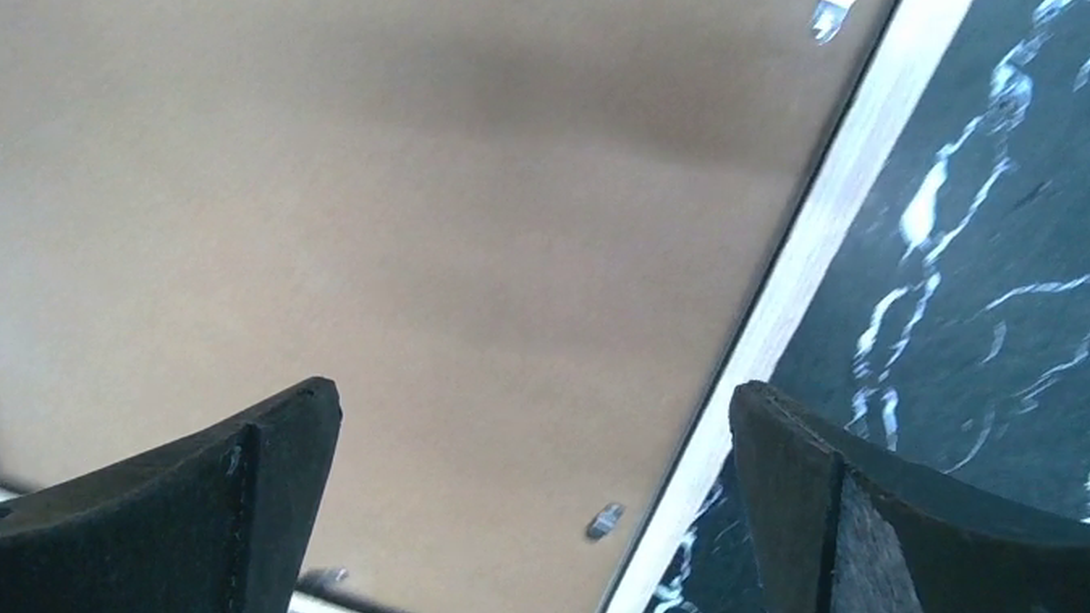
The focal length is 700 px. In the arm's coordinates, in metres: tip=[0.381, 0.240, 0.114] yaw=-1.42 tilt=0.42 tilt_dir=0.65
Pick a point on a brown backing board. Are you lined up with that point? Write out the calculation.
Brown backing board: at (392, 152)
Where the gripper would land: (600, 229)
Gap right in the picture: about -0.070 m
Gap up in the picture: about 0.022 m
Picture right, in the arm's axes = (cos(yaw), sin(yaw)) = (cos(-1.42), sin(-1.42)) = (0.150, -0.989)
Picture up, in the arm's axes = (-sin(yaw), cos(yaw)) = (0.989, 0.150)
Move = gap right * picture right + gap up * picture up = -0.070 * (0.150, -0.989) + 0.022 * (0.989, 0.150) = (0.011, 0.073) m
Goal = tip + move = (0.381, 0.240) + (0.011, 0.073) = (0.392, 0.313) m
Length of the move = sqrt(0.011^2 + 0.073^2) = 0.074 m
Lined up (within 0.02 m)? 0.074 >= 0.02, so no
